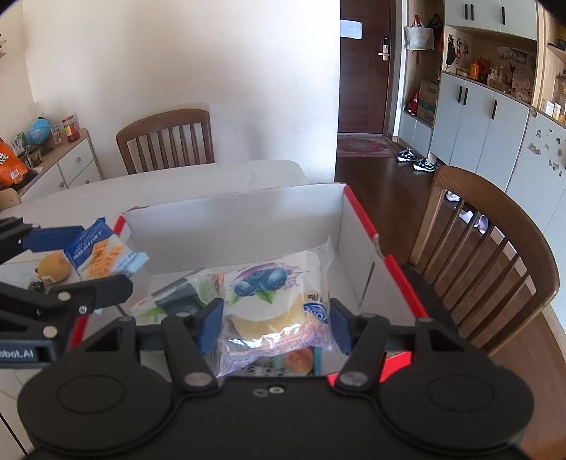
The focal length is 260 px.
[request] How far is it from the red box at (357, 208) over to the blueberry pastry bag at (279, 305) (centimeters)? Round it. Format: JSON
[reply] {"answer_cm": 17}
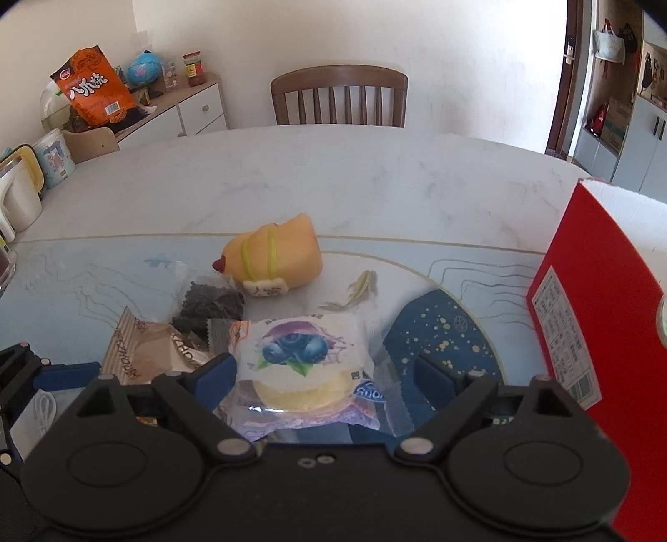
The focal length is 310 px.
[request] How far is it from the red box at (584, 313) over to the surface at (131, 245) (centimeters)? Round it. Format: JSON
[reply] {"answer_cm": 40}
